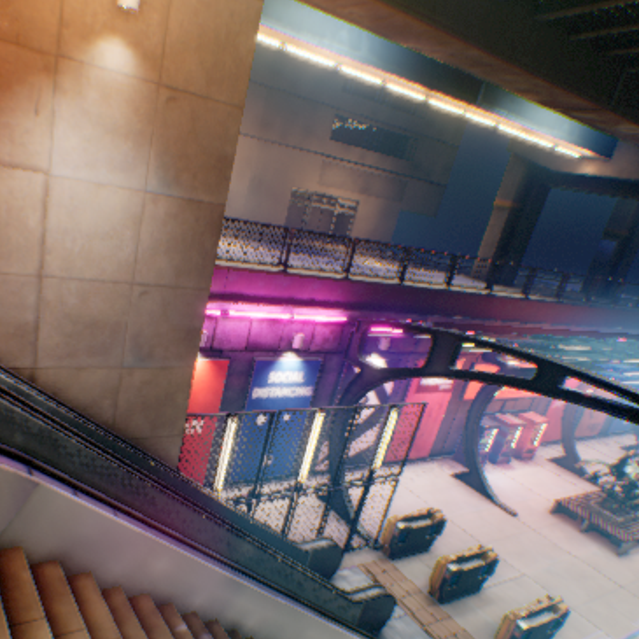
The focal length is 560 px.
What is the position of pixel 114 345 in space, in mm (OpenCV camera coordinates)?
(-3584, 464, 9347)

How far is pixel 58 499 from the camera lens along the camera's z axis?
4.77m

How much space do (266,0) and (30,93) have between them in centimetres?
1325

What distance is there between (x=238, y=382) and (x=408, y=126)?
3417 centimetres

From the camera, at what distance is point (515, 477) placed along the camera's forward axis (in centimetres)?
2506

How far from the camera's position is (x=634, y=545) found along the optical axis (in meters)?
21.7

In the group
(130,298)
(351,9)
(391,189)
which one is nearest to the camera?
(130,298)

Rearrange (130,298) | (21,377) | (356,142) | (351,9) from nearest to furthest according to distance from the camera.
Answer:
(21,377)
(130,298)
(351,9)
(356,142)

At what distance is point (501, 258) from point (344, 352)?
77.9ft

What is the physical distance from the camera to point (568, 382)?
29.0m

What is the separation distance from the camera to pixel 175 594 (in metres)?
6.07

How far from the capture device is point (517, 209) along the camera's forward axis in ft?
125

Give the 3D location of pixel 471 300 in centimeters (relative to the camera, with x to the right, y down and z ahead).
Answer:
(546, -53, 2244)

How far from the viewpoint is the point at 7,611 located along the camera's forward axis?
154 inches

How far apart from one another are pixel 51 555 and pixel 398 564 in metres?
13.3

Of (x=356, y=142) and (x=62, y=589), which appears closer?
(x=62, y=589)

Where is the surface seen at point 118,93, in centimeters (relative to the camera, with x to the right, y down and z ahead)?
(-297, -323, 830)

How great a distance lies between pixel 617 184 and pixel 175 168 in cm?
3121

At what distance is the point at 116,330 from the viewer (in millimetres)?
9287

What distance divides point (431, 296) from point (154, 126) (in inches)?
547

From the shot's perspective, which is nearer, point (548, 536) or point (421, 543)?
point (421, 543)

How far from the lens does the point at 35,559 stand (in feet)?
15.7

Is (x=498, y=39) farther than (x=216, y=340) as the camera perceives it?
Yes
